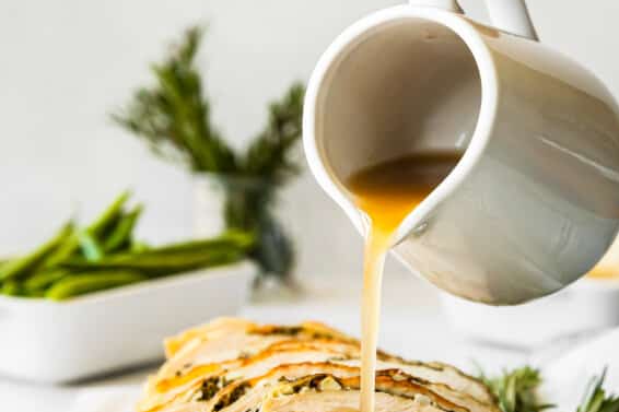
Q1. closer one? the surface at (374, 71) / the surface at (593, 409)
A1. surface at (374, 71)

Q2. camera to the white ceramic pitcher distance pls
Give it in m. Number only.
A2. 0.555

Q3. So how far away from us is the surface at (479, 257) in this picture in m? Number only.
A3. 0.582

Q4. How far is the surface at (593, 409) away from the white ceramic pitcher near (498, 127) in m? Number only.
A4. 0.191

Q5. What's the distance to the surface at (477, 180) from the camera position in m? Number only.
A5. 0.555

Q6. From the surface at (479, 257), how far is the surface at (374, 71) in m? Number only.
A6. 0.080

